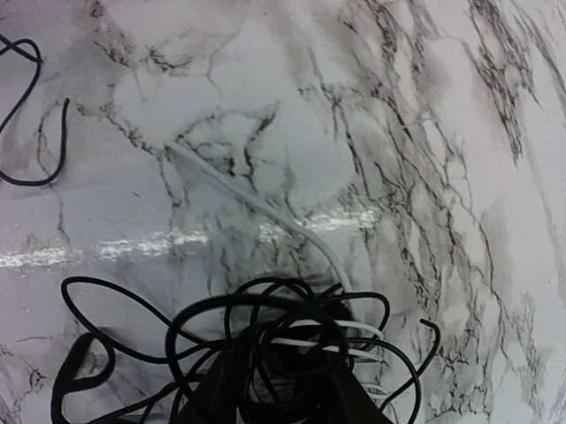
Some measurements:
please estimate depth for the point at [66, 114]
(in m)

0.101

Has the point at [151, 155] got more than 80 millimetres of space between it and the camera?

Yes

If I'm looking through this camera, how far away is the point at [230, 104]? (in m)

0.110

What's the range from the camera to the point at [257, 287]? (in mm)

109

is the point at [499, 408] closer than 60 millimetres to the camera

No

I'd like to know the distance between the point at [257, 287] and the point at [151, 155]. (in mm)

63

